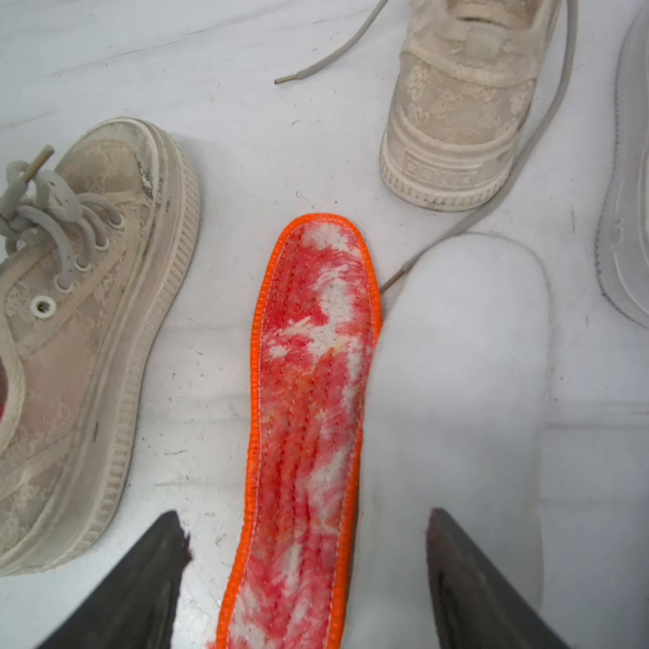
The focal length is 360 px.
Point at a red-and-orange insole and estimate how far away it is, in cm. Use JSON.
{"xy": [318, 312], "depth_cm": 20.6}
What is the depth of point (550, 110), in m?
0.244
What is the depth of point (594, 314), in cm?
19.4
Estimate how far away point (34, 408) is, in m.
0.156
